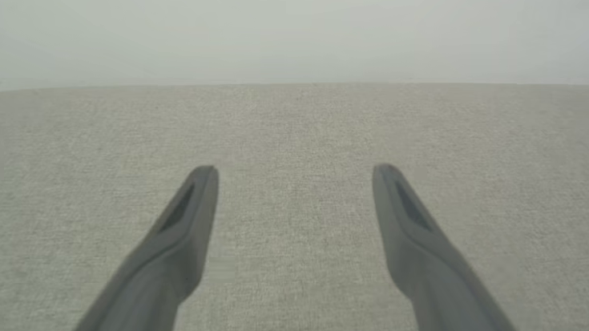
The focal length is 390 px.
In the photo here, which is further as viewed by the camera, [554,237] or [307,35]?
[307,35]

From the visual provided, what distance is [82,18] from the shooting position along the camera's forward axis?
21.32 inches

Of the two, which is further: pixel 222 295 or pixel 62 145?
pixel 62 145

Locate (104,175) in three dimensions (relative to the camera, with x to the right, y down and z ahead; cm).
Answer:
(-13.9, 0.7, 29.1)

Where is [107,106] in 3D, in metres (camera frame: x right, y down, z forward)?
(-0.187, -0.060, 0.394)

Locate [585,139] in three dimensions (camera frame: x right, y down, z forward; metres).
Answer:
(0.264, -0.023, 0.340)

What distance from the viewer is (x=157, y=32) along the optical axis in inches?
21.89

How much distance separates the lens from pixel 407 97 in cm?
41.5

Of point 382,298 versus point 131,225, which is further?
point 131,225

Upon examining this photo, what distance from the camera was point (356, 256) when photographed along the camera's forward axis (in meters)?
0.233

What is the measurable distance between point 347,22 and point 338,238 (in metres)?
0.412

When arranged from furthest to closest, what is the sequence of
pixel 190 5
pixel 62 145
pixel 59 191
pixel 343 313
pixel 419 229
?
1. pixel 190 5
2. pixel 62 145
3. pixel 59 191
4. pixel 343 313
5. pixel 419 229

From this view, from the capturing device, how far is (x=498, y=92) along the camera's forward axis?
43.0cm

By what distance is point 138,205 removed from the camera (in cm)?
26.5

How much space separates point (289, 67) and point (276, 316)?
17.88 inches

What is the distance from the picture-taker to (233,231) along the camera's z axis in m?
0.248

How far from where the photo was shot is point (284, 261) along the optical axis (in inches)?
9.03

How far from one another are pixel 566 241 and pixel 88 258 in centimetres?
29.2

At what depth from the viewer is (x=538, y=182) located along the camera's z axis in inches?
11.35

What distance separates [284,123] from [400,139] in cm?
10.4

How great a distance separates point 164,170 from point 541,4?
23.55 inches

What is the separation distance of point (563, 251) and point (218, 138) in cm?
26.3

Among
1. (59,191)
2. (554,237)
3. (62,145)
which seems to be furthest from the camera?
(62,145)
